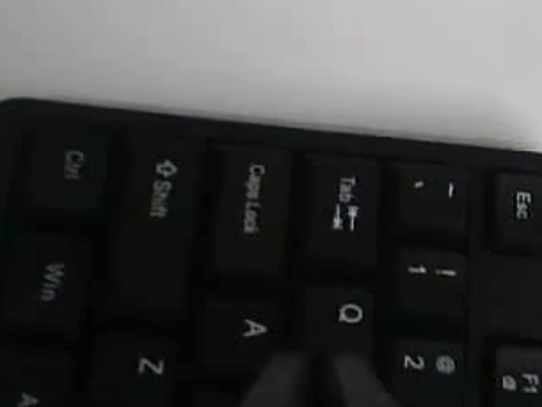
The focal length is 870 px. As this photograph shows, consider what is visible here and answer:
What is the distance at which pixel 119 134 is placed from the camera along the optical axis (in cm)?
18.6

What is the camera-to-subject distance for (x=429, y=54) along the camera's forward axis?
219mm

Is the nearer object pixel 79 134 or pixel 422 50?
pixel 79 134

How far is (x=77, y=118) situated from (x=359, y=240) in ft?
0.214

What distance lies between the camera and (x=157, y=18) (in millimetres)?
215

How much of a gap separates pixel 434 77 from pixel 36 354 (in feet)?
0.378

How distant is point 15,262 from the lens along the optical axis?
17.4cm

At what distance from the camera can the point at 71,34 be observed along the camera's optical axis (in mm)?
212

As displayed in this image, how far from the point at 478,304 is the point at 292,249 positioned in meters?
0.040

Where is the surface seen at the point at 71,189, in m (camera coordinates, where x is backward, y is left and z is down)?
(-0.179, 0.040, -0.003)

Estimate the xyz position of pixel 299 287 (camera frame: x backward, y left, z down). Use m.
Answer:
(-0.176, -0.006, 0.017)

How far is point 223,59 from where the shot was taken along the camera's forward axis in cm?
21.3

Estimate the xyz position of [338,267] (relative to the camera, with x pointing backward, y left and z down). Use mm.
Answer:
(-177, -14, 13)

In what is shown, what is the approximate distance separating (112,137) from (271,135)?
33 millimetres

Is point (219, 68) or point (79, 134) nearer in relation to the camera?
point (79, 134)

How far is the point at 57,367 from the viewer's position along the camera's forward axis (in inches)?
6.56

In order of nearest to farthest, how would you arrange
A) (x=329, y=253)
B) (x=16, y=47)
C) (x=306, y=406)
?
(x=306, y=406), (x=329, y=253), (x=16, y=47)

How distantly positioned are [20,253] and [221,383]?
4.7cm

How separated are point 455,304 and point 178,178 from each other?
62 mm

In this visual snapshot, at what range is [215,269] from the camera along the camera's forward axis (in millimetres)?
175

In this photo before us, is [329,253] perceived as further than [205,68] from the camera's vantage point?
No

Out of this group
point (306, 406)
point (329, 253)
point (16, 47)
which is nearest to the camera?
point (306, 406)

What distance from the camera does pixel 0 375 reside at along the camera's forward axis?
0.545ft
